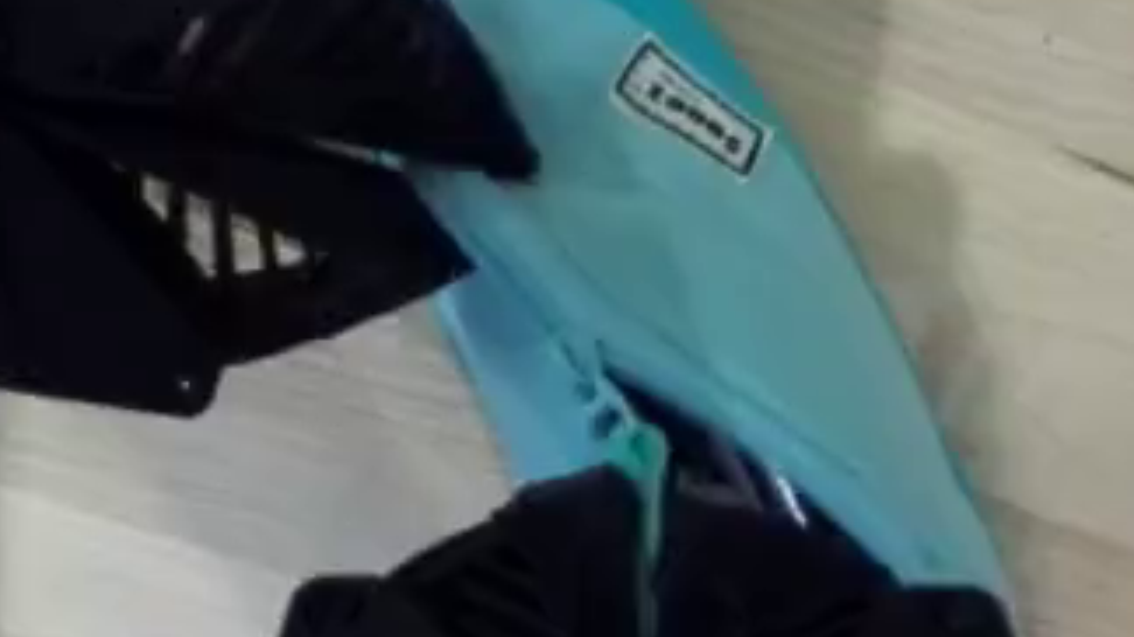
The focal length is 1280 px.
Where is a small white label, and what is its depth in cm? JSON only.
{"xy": [659, 85], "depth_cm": 25.7}
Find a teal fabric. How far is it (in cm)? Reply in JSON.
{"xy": [673, 281], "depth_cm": 23.1}
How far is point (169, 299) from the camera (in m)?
0.19
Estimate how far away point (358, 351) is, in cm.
32.9
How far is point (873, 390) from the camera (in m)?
0.25
